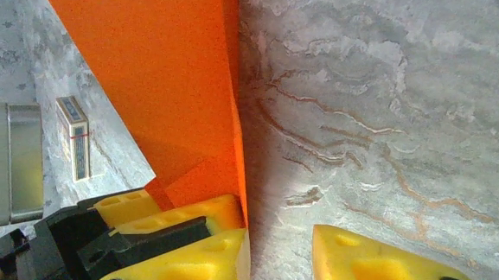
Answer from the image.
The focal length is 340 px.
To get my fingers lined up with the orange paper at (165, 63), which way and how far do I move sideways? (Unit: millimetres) Left 56 millimetres.
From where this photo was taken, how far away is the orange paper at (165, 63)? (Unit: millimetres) Roughly 167 millimetres.
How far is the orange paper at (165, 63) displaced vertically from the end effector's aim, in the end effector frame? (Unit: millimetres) Up 24 millimetres.
